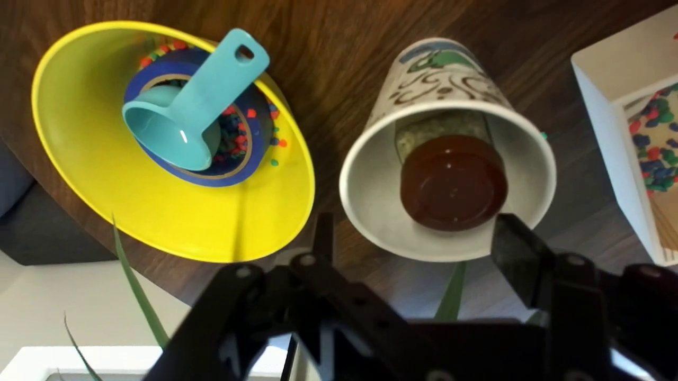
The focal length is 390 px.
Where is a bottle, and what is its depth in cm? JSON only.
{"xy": [453, 178], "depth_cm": 15.8}
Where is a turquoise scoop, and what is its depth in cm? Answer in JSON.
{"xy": [170, 115], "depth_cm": 22.6}
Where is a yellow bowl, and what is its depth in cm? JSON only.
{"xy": [229, 224], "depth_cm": 30.7}
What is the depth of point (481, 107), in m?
0.14
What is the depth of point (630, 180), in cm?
21.5
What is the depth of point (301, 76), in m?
0.26
